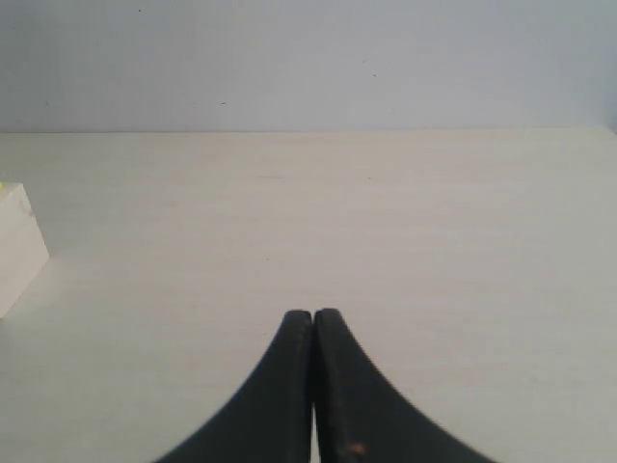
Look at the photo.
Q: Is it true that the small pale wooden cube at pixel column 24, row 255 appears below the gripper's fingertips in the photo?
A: no
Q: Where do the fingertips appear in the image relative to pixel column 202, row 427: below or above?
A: above
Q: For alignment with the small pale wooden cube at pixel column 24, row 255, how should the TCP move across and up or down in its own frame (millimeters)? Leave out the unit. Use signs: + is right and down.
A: (-240, 103)
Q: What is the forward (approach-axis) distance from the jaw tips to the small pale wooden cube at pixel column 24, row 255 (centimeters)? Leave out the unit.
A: 27.4
